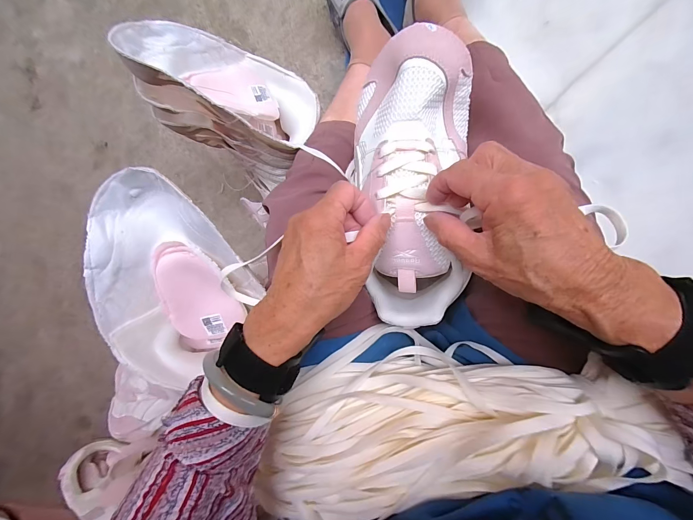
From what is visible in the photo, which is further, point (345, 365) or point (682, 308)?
point (345, 365)

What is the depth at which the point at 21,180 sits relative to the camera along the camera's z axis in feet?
2.369

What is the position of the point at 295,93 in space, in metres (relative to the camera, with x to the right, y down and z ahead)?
(-0.075, -0.243, 0.459)

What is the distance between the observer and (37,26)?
25.57 inches

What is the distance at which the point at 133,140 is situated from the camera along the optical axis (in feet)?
2.224

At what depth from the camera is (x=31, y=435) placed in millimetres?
892

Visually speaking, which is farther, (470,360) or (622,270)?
(470,360)

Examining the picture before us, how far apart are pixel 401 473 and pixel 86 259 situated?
32.6 cm

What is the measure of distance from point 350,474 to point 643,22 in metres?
0.775

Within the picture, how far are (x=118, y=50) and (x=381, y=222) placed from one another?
1.006ft

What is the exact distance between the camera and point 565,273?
0.181 meters

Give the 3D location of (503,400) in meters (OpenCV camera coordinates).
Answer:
(0.114, 0.102, 0.233)

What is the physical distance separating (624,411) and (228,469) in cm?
26.5

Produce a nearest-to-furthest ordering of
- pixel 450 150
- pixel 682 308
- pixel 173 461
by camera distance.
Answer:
pixel 682 308 < pixel 173 461 < pixel 450 150

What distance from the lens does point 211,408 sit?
19.9 centimetres

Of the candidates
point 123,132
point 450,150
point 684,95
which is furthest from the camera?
point 123,132

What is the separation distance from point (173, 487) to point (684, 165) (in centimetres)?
80.6

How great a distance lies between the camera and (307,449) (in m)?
0.271

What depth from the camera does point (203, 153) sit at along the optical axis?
65.4 cm

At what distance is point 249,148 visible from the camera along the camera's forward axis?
41.2 centimetres

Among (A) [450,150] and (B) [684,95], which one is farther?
(B) [684,95]

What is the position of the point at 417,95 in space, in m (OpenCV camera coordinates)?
(0.055, -0.129, 0.247)

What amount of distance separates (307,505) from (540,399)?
0.696 ft
